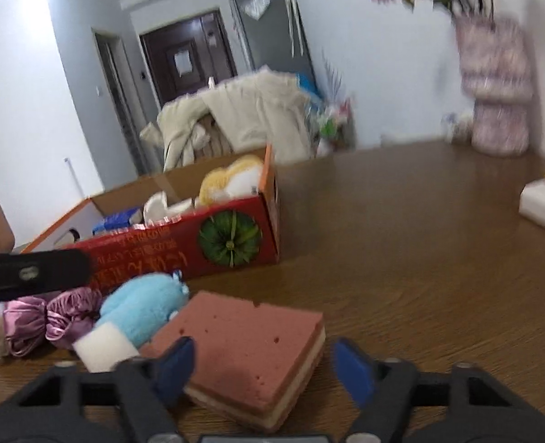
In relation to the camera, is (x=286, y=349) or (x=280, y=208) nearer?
(x=286, y=349)

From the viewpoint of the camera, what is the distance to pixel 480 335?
0.175 meters

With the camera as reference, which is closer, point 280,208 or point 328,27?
point 280,208

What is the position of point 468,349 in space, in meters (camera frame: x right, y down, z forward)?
(0.120, 0.074, 0.169)

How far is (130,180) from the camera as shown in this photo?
322.7 cm

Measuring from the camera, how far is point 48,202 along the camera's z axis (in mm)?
2639

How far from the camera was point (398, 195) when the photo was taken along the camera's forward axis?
39.2 centimetres

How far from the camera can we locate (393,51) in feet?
3.313

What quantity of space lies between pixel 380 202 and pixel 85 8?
3.786 meters

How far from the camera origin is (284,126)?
105.9 centimetres

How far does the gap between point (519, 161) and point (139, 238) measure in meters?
0.537

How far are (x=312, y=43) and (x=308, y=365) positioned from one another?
2.771 meters

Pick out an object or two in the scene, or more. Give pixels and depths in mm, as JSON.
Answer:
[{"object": "pink layered sponge", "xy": [251, 345], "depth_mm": 177}]

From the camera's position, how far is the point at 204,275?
1.042 ft

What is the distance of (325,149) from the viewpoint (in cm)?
195.3

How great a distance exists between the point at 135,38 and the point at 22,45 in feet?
7.130

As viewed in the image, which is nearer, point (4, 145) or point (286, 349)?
point (286, 349)

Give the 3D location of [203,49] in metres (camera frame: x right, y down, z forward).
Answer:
(-0.926, -2.411, 4.161)
